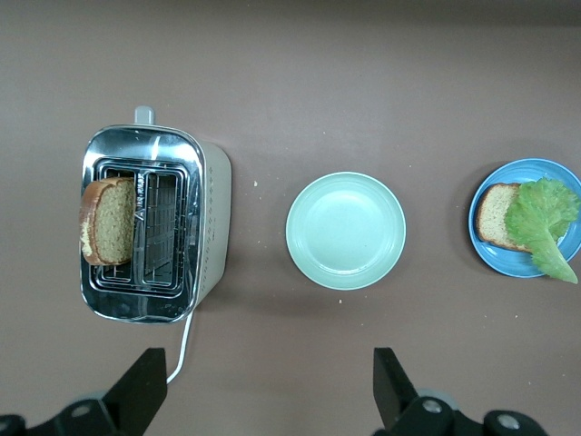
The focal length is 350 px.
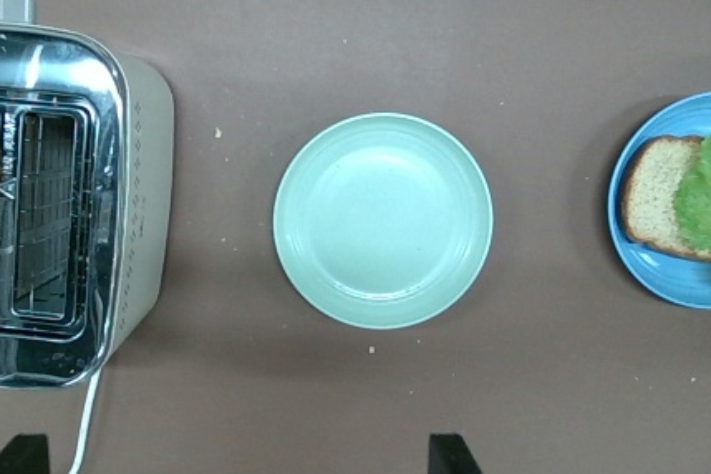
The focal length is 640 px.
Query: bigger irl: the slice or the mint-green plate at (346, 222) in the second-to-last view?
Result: The mint-green plate
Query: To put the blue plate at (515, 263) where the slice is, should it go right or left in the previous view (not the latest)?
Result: Left
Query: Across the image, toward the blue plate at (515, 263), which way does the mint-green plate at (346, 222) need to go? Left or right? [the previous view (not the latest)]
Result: Right
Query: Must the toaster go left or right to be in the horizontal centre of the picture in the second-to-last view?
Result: Right
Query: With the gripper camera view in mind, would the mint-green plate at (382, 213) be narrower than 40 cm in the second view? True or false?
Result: True
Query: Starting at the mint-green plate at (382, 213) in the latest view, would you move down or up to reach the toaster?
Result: Up
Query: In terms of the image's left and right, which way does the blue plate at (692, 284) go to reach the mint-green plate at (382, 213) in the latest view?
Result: Left
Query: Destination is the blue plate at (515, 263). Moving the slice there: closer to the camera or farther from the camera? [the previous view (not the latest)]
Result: Farther
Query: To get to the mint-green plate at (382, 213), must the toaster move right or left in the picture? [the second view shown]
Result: Right
